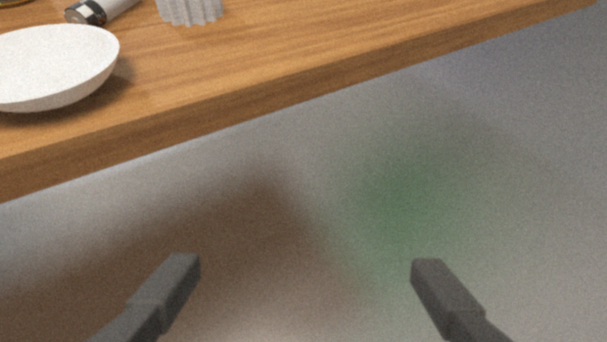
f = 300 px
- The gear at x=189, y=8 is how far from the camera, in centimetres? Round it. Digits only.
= 23
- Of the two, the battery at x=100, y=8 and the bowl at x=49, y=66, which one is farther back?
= battery
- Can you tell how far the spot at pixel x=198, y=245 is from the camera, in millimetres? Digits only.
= 799
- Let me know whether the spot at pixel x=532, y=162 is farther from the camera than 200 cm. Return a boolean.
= false
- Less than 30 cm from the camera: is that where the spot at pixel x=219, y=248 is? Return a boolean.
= false
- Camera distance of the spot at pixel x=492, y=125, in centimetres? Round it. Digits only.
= 117
